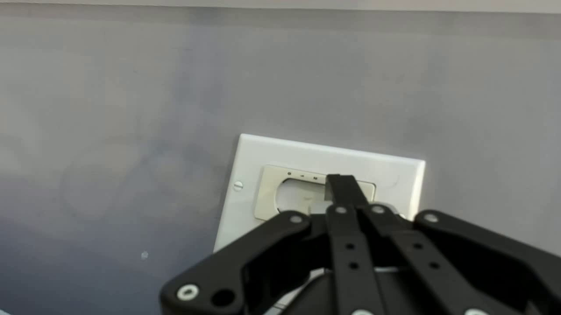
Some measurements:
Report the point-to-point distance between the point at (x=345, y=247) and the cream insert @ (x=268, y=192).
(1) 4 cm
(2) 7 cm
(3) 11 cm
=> 3
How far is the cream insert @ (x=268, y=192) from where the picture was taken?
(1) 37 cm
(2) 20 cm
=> 2
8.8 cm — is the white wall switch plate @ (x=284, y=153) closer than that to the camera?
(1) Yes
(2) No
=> 2
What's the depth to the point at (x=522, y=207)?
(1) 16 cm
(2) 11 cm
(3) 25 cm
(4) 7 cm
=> 1
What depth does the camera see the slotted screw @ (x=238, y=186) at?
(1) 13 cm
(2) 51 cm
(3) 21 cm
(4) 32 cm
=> 3
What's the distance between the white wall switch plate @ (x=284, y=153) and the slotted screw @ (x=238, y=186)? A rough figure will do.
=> 4 cm
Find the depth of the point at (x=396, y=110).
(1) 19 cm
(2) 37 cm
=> 1
